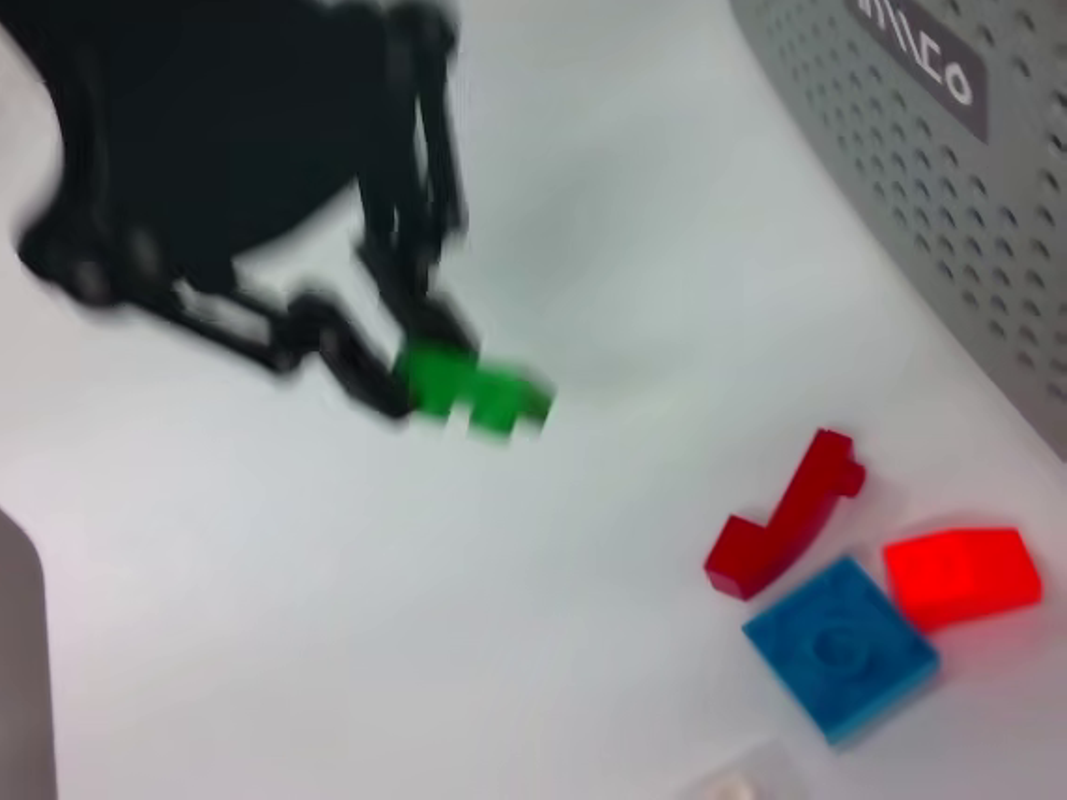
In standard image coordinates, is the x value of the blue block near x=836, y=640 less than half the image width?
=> no
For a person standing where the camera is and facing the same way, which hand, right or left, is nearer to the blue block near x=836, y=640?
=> right
